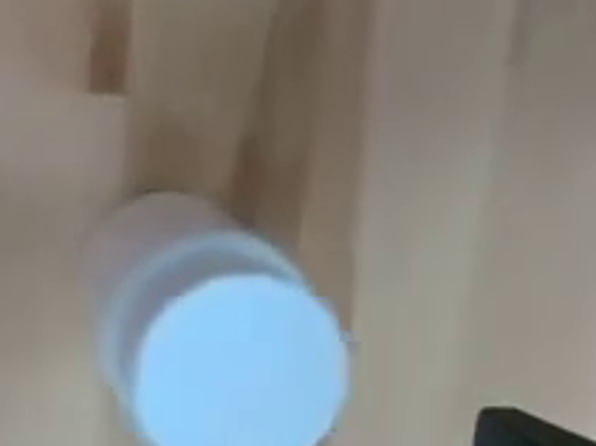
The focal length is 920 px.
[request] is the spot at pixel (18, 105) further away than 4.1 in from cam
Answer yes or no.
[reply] Yes
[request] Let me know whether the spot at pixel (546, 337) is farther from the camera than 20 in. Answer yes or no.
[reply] No
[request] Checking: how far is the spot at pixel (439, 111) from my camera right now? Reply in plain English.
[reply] Approximately 8.9 in.
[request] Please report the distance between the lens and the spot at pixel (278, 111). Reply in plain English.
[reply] Close to 8.4 in.
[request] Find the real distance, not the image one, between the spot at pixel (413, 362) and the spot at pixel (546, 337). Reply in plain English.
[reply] roughly 1.4 in
